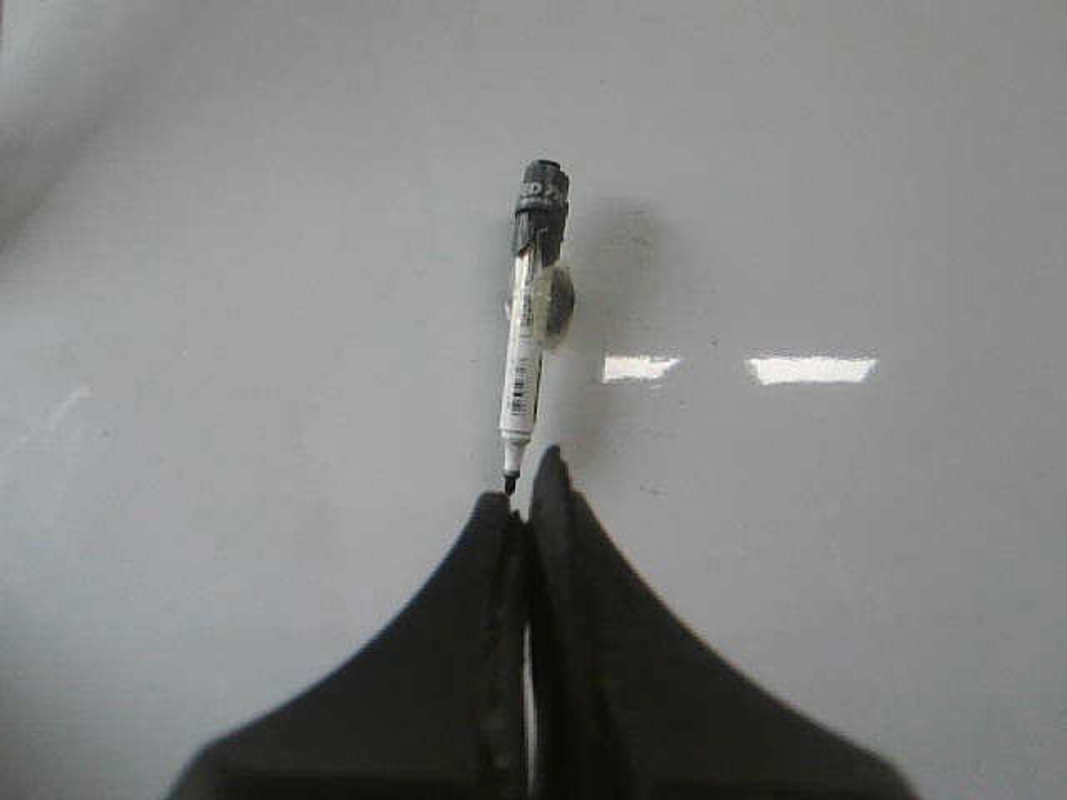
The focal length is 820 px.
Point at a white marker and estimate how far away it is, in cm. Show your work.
Location: (529, 357)
Opposite edges: (503, 457), (548, 162)
Apparent span = √((548 - 503)² + (457 - 162)²) = 298 px
Physical span ≈ 11.9 cm
Distance = focal length × physical span / apparent span = 820 × 11.9 / 298 = 32.7 cm
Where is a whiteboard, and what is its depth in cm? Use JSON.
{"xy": [252, 300], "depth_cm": 35.8}
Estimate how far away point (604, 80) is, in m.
0.365
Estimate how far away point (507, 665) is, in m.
0.081
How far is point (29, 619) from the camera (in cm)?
34.5
